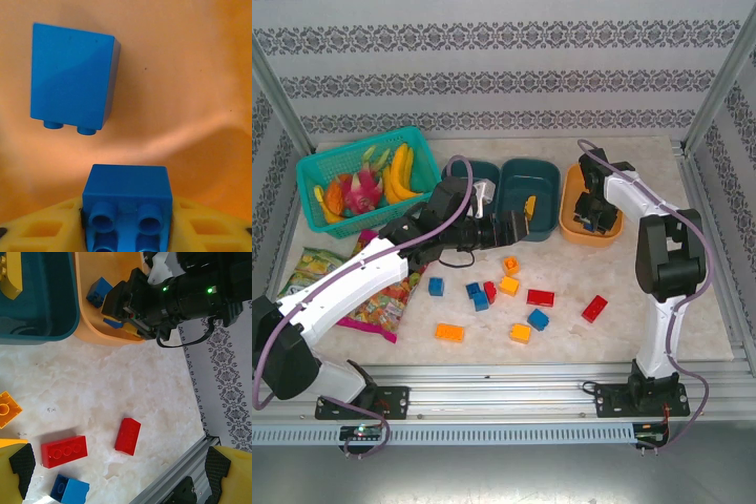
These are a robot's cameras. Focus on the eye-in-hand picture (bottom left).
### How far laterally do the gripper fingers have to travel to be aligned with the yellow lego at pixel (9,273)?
Something like 146 mm left.

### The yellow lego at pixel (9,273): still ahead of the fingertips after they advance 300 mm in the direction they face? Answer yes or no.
no

